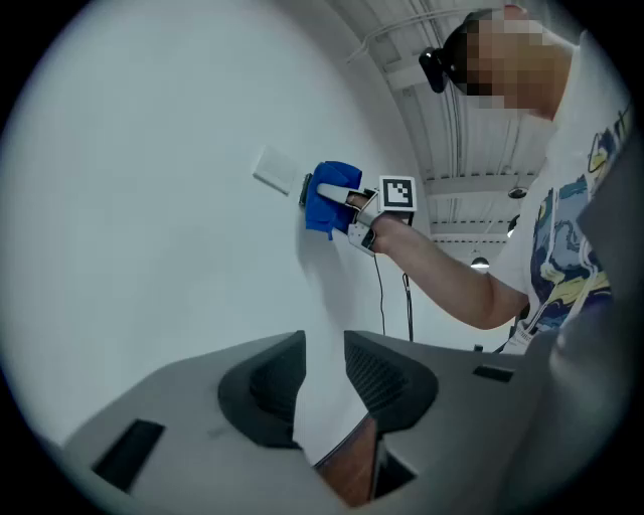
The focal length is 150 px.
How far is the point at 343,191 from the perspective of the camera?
0.882 feet

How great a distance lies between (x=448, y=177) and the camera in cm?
145.6

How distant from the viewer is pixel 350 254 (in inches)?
20.24

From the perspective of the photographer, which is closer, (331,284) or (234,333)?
(234,333)

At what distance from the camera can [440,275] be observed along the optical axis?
22.7cm

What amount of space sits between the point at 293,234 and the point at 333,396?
2.020 feet

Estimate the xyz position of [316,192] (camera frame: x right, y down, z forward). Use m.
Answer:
(-0.014, -0.132, 0.299)

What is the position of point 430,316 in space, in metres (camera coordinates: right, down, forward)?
(1.143, 0.641, 1.370)

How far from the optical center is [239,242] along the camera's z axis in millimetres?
254

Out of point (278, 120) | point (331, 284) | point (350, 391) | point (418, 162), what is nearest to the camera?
point (278, 120)

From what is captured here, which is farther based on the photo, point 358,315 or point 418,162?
point 418,162

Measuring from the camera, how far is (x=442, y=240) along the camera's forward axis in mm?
2217

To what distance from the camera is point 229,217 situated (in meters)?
0.24

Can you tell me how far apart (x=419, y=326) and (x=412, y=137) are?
6.468ft

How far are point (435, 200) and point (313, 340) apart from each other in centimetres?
229.3

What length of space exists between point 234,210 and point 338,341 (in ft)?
1.58

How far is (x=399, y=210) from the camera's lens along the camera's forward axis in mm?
236
